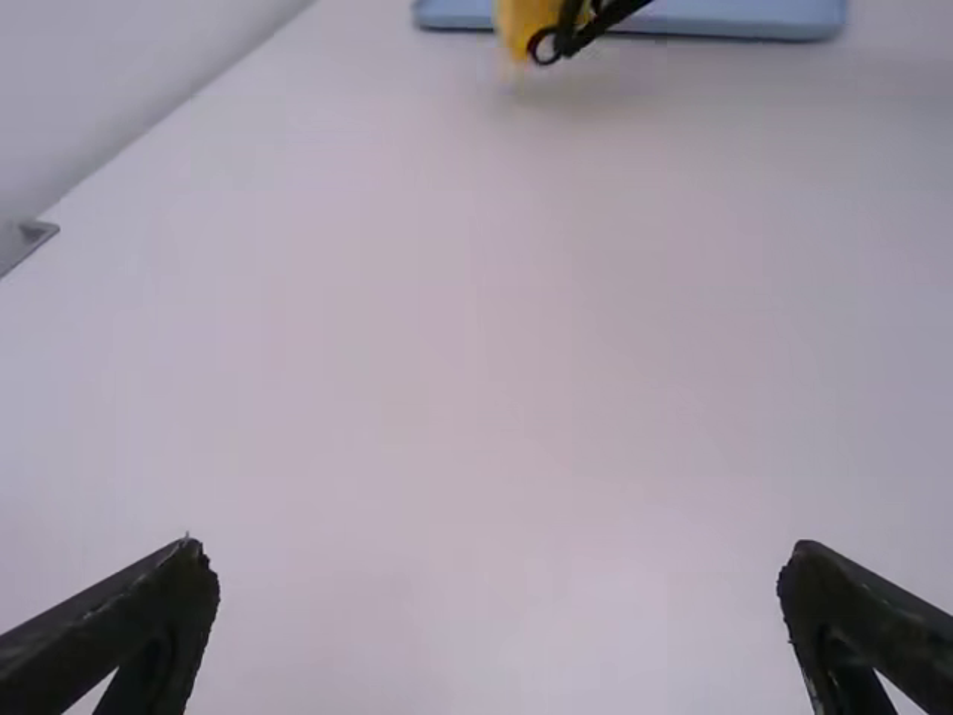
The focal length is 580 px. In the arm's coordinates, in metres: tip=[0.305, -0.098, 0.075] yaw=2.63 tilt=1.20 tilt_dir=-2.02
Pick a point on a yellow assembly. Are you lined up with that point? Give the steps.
Yellow assembly: pixel (521, 23)
Going straight down, the gripper lands: below the image
Offset right in the image ≈ 0.016 m
Offset up in the image ≈ 0.392 m
Image right, in the arm's axes = (cos(yaw), sin(yaw)) = (cos(2.63), sin(2.63)) = (-0.872, 0.490)
Image up, in the arm's axes = (-sin(yaw), cos(yaw)) = (-0.490, -0.872)
Move = offset right · image right + offset up · image up = 0.016 · (-0.872, 0.490) + 0.392 · (-0.490, -0.872) = (-0.206, -0.334) m
Goal = tip + move = (0.305, -0.098) + (-0.206, -0.334) = (0.099, -0.432) m
Length of the move = √((-0.206)² + (-0.334)²) = 0.392 m
Lined up (within 0.02 m)? 0.392 ≥ 0.02, so no
